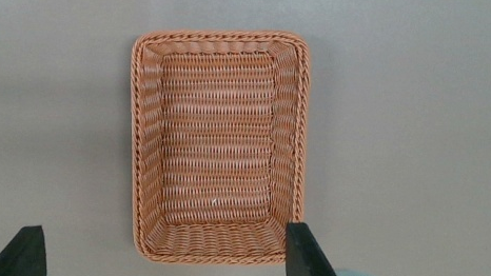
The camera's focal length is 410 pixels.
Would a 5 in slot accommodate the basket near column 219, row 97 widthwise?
nope
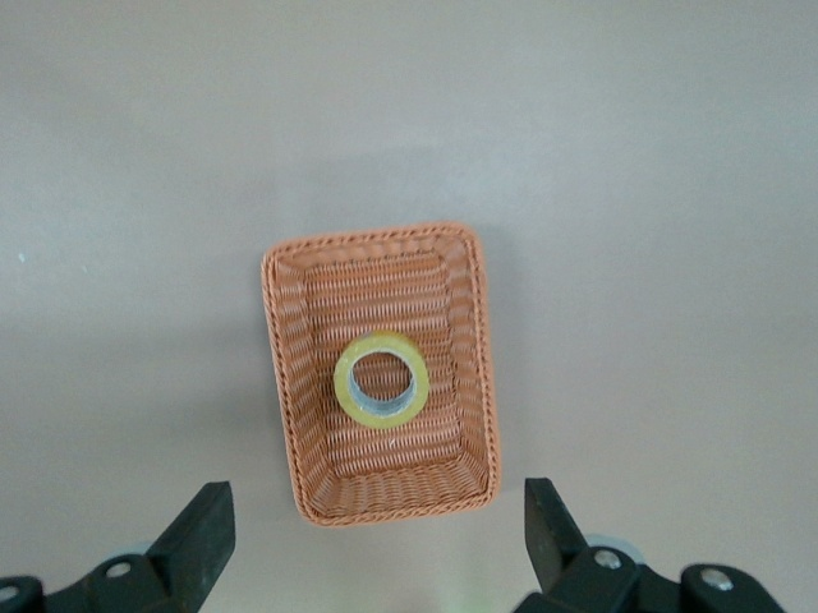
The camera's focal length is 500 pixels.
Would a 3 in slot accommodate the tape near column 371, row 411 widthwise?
nope
